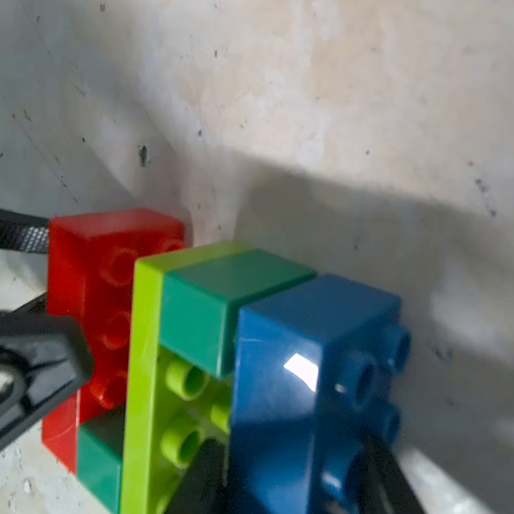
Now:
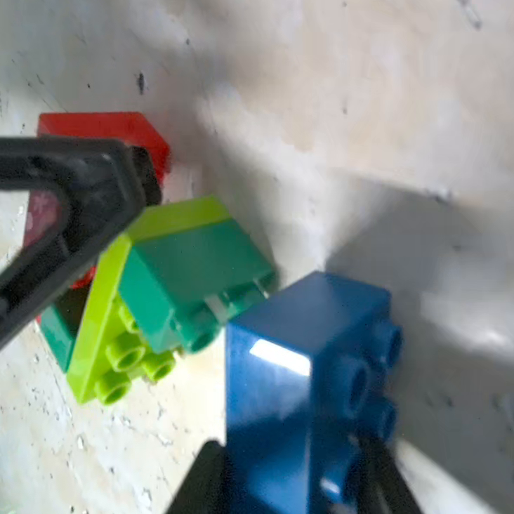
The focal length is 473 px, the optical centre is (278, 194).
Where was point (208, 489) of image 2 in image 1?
on the gripper
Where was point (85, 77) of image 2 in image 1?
[81, 130]
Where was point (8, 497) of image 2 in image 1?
out of view
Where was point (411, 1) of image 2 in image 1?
[433, 171]
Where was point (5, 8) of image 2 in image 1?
out of view
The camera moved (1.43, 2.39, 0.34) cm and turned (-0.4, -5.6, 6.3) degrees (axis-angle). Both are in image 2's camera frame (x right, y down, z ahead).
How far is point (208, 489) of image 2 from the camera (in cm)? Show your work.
Match in image 1: it moves with the camera, so can't triangulate
Estimated depth ≈ 7.9 cm
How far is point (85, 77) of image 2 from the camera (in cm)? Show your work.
Match in image 1: (81, 130)
Lens distortion: small, but non-square pixels can throw off triangulation
Estimated depth ≈ 16.9 cm
